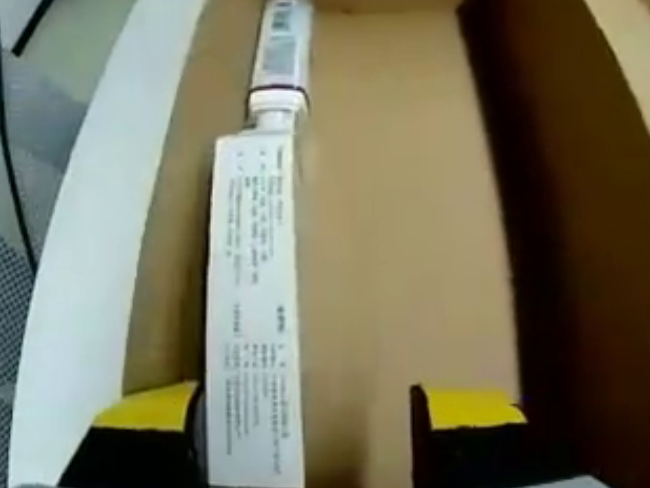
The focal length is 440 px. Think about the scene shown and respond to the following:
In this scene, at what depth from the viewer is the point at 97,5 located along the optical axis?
4.758 ft

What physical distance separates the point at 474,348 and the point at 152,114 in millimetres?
213

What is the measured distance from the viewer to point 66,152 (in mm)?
248

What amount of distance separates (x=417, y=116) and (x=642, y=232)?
13.4 cm

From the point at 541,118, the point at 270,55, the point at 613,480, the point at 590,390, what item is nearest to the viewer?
the point at 613,480

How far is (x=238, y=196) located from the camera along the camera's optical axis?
0.140 metres

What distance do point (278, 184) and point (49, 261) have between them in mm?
154

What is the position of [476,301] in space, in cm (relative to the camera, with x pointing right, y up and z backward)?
(6.6, -2.6, -18.5)

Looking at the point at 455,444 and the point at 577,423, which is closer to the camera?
the point at 455,444

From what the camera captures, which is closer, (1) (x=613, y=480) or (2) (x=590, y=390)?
(1) (x=613, y=480)

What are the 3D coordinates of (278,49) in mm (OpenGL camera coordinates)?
(-23, 98, -208)

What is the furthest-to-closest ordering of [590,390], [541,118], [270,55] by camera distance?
[270,55] → [541,118] → [590,390]

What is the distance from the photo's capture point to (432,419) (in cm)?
9.6

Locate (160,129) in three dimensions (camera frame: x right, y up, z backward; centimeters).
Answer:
(-9.4, 6.4, -23.5)

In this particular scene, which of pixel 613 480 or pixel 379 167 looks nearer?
pixel 613 480

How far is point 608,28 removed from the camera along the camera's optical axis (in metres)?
0.134

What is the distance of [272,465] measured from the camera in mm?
110

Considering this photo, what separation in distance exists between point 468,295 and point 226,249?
0.356ft

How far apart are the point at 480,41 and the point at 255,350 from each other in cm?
22.5

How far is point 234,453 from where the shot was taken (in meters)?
0.110

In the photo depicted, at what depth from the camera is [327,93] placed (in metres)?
0.231

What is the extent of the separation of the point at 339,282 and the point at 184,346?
0.081 meters

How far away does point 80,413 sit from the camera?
0.179m
